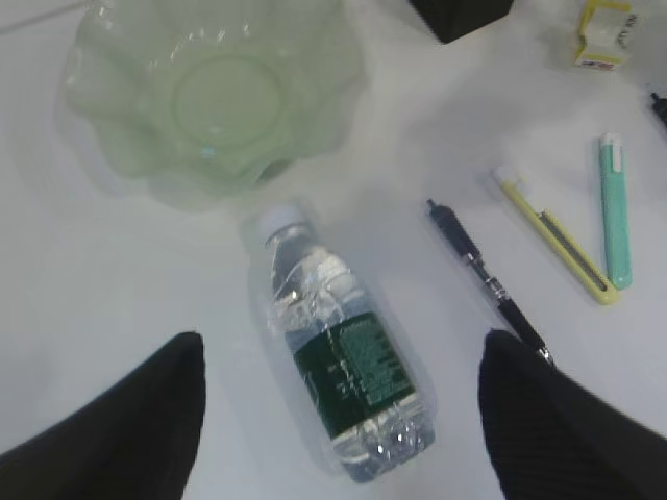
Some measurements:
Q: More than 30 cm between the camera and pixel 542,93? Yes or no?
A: yes
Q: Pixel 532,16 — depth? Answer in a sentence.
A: The depth is 47.2 cm.
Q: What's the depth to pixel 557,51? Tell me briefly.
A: Around 45.6 cm.
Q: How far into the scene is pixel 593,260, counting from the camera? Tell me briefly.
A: 38.2 cm or so.
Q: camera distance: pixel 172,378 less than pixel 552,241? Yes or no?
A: yes
